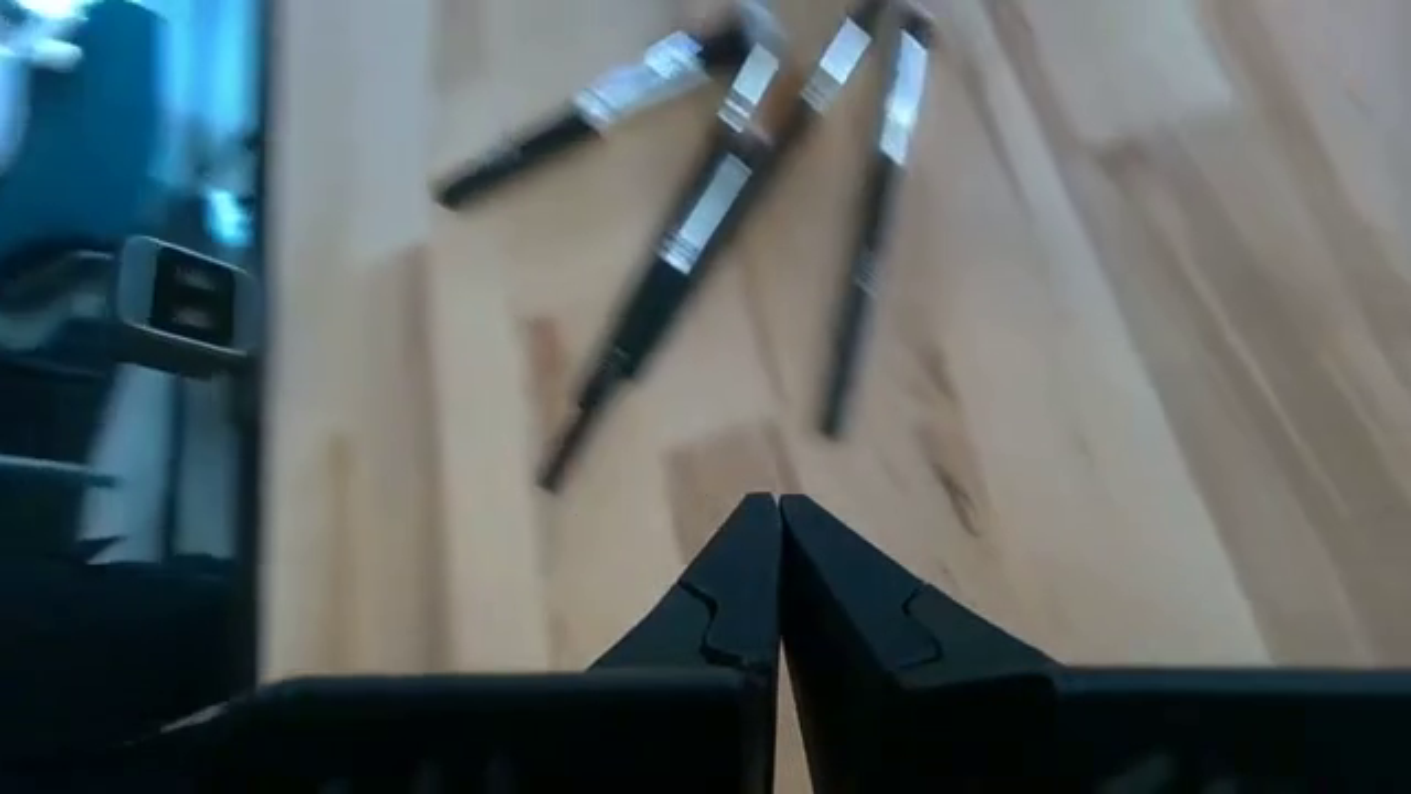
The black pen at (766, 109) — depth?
23.9 cm.
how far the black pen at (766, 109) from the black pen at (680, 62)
3.7 cm.
